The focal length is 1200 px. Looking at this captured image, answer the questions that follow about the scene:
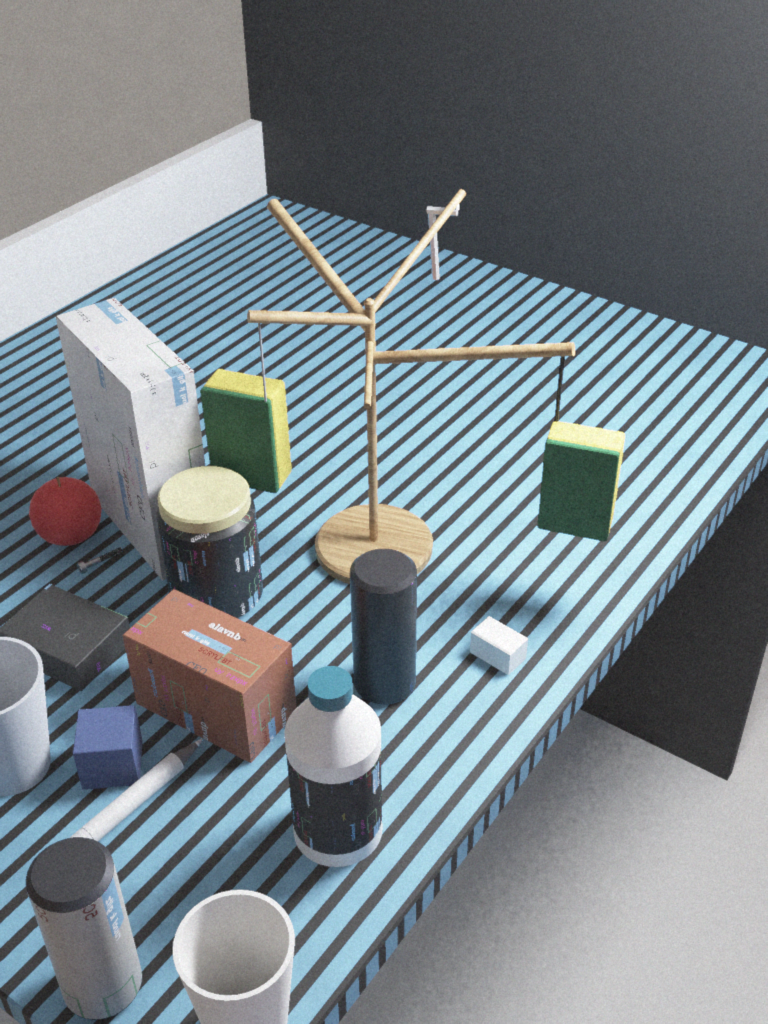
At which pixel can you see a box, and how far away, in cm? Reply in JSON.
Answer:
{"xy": [211, 674], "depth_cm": 92.6}

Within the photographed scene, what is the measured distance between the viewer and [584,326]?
1.484 m

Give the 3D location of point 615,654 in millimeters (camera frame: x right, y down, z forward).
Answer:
(207, 127, 1076)

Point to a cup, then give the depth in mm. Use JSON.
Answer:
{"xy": [236, 959], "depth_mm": 787}

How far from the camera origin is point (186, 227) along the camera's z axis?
1.671m

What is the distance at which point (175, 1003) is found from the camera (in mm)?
807

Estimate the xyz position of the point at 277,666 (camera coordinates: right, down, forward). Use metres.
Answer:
(-0.084, 0.121, 0.945)

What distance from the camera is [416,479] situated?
124.9cm

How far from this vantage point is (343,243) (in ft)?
5.454

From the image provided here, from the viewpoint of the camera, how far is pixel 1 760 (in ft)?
2.974

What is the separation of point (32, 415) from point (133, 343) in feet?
1.112

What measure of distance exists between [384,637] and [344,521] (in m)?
0.241

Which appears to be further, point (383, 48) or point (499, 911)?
point (499, 911)

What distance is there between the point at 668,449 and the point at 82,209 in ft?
2.555

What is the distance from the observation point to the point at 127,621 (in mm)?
1053

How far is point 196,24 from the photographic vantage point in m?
4.772

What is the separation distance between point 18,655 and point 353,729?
0.289 meters

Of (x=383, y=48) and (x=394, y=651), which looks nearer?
(x=394, y=651)

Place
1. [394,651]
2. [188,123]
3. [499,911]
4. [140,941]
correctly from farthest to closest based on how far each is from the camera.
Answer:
[188,123], [499,911], [394,651], [140,941]
